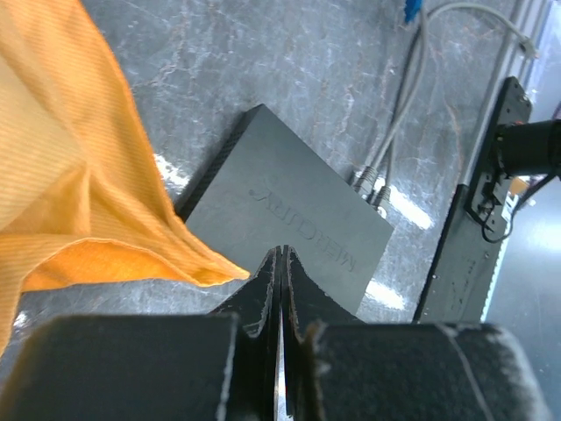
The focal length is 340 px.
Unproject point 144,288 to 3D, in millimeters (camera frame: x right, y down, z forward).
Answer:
(-88, 47, 212)

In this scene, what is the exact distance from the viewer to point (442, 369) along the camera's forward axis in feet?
0.101

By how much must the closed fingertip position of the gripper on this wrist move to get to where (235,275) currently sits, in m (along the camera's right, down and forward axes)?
(-0.029, 0.021, 0.063)

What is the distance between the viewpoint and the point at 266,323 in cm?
7.3

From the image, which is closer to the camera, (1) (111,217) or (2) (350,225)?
(1) (111,217)

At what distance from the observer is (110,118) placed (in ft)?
0.631

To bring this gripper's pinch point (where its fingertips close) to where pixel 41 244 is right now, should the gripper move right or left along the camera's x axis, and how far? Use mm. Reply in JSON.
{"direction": "left", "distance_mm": 104}

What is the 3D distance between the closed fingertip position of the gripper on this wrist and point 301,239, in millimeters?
98

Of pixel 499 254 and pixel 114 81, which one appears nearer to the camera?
pixel 114 81

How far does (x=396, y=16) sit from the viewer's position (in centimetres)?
33.0

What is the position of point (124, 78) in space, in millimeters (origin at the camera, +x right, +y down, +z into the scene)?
(-96, -79, 203)

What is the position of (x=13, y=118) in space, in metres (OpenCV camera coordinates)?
(-0.101, -0.035, 0.127)

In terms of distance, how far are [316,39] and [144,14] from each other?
13.3 centimetres

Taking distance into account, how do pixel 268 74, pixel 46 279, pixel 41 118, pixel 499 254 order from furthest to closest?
pixel 499 254, pixel 268 74, pixel 46 279, pixel 41 118

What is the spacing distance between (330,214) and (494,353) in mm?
229

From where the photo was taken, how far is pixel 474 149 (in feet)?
1.359

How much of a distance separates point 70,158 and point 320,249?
16.8 cm

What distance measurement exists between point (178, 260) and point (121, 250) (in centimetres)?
3.5

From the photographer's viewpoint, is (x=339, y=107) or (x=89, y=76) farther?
(x=339, y=107)

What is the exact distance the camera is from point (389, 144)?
327 millimetres

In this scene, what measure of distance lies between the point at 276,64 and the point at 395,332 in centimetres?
25.9

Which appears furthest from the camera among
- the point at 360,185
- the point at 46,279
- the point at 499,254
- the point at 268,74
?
the point at 499,254

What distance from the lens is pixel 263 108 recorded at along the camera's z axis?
0.742 ft

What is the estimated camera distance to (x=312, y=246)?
9.92 inches

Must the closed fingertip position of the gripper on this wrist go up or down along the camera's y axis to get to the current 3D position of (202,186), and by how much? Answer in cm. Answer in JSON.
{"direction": "up", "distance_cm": 3.5}

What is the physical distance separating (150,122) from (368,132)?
7.50 inches

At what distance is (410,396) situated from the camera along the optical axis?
1.15 inches
